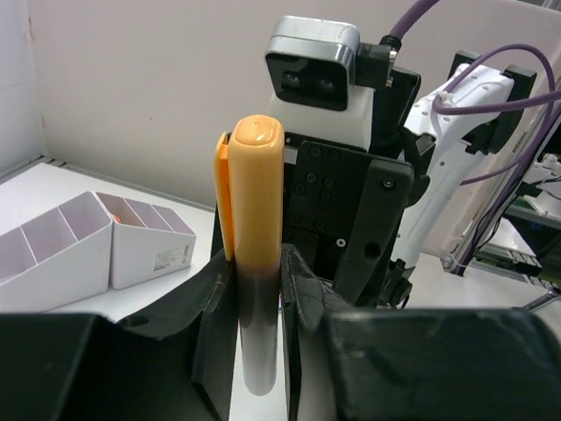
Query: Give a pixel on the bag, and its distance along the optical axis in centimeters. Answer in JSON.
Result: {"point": null, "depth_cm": null}
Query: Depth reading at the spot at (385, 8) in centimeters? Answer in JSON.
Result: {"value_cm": 67.5}
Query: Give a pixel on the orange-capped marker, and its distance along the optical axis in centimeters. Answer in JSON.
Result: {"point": [257, 215], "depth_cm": 10.5}
